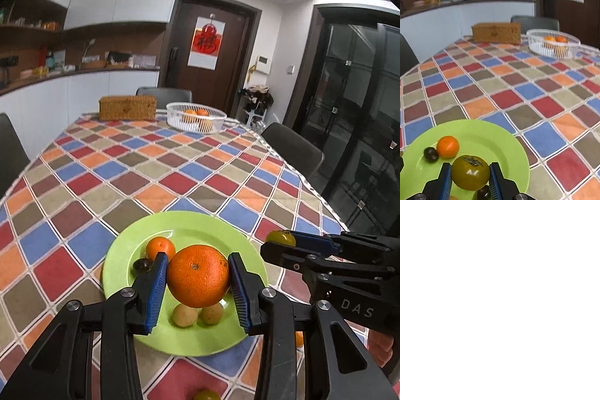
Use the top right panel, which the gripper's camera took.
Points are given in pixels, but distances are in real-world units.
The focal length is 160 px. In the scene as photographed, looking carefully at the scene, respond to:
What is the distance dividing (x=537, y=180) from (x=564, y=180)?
4.8cm

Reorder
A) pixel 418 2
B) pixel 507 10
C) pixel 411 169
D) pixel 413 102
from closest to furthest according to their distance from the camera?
pixel 411 169 < pixel 413 102 < pixel 418 2 < pixel 507 10

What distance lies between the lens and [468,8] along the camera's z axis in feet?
5.505

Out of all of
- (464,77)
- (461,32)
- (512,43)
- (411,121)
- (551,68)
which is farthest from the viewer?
(461,32)

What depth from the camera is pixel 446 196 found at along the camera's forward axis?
0.262 ft

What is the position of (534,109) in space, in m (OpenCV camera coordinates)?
(0.082, 0.021, 0.375)

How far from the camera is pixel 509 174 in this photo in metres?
0.228

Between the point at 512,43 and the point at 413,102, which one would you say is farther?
the point at 512,43

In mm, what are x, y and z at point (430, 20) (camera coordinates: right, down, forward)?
(-603, -769, 1291)

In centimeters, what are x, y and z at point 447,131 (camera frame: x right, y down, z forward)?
(-10.1, 5.9, 29.5)

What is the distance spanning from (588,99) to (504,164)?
323 millimetres

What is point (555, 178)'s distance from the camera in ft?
0.764

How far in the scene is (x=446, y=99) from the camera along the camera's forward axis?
1.351ft

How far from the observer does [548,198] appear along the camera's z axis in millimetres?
205

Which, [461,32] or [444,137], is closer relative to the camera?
[444,137]

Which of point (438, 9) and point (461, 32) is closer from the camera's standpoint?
point (438, 9)

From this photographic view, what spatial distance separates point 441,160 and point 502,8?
177.5 cm

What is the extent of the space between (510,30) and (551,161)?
686 mm

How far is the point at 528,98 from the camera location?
1.343 feet

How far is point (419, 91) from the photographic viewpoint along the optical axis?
0.453m

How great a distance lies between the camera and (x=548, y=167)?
0.821 feet

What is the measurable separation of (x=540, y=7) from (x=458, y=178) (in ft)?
6.820

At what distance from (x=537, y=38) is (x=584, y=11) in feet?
5.681
